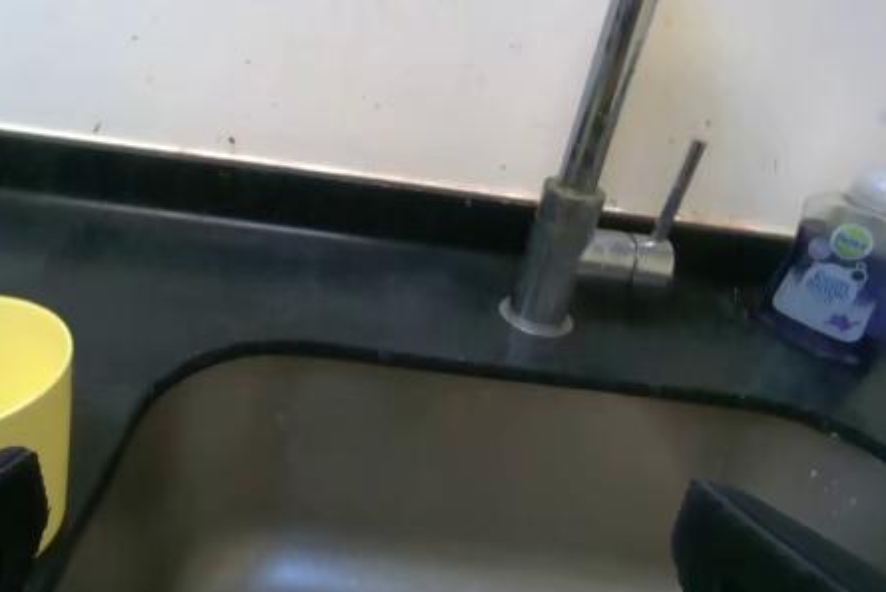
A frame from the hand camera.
Operator: Along the gripper's pointing direction, would the chrome tap at column 582, row 164 lie beyond a 10 centimetres advance? Reply YES or NO.
Robot: YES.
Operator: How far apart sideways are the gripper tips and the blue soap bottle at column 851, row 274, and in what direction, in centimeters? A rough figure will do.
Robot: 26 centimetres right, more or less.
Operator: Relative to the gripper, how far over to the left or right is the chrome tap at column 582, row 164, in centimeters? A rough figure will do.
Robot: It's 10 centimetres right.
Operator: If we only count the gripper's forward direction, how far is the blue soap bottle at column 851, row 274 from the fingertips, in centimeters? A rough figure will do.
Robot: About 25 centimetres along the axis.
